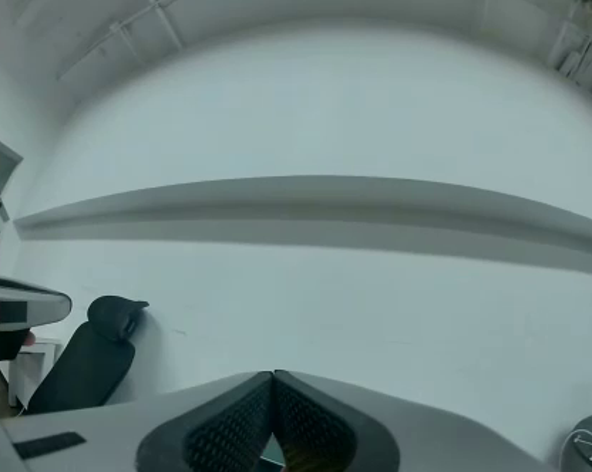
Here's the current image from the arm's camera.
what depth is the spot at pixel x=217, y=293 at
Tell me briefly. About 26.9 inches.
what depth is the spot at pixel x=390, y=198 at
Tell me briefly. About 26.9 inches.
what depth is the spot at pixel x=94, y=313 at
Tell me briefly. About 23.3 inches.
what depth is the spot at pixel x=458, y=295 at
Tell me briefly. About 22.9 inches.
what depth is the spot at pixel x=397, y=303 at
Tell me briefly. About 23.6 inches.
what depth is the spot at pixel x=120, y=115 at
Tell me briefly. About 44.8 inches.
